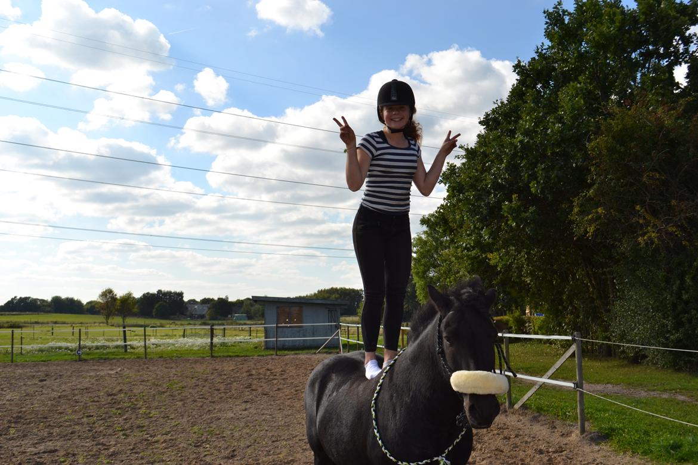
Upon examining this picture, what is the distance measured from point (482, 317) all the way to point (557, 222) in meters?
14.6

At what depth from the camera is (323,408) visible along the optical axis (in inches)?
131

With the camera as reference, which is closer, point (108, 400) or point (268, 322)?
point (108, 400)

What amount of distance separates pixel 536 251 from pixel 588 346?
4.86 metres

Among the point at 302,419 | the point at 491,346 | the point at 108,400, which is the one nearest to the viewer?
the point at 491,346

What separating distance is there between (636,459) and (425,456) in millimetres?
5179

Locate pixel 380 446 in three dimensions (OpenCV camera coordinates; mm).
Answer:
(146, 1000, 2414)

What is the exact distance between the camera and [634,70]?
15000 millimetres

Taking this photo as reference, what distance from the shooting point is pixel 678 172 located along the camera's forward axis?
13.5 metres

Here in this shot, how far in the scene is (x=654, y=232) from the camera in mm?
12859

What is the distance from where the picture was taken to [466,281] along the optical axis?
2.36 meters

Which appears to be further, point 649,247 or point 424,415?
point 649,247

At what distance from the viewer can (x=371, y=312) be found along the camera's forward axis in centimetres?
310

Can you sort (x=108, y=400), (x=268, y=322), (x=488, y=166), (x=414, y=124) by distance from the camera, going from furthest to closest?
(x=268, y=322), (x=488, y=166), (x=108, y=400), (x=414, y=124)

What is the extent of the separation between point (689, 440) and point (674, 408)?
3486mm

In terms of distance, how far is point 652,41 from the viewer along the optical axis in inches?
599

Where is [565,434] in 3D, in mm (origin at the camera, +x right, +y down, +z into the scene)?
(3067, 2864, 7324)

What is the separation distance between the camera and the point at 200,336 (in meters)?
42.0

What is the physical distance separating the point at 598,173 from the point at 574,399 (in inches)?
252

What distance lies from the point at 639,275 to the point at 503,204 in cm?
420

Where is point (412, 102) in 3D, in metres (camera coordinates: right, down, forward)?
(0.40, -0.82, 3.25)

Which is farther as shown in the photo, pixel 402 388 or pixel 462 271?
pixel 462 271

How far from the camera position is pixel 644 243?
13211 millimetres
